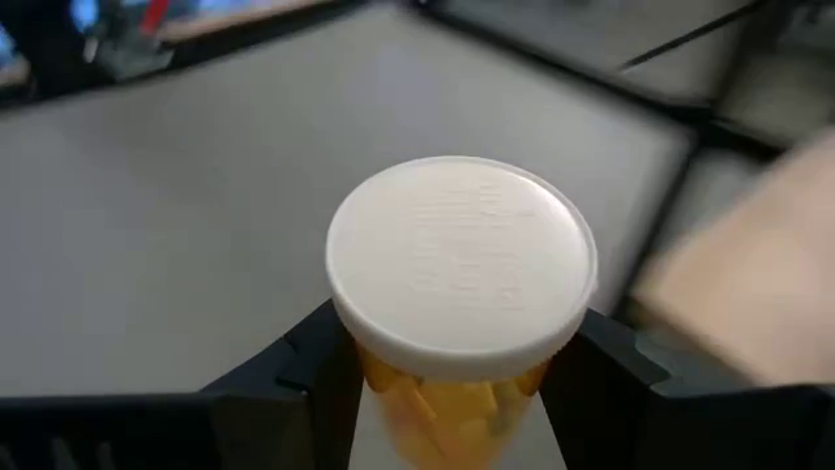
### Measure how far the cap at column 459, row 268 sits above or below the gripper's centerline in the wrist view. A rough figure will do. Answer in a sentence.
Moving 24 mm up aligns it.

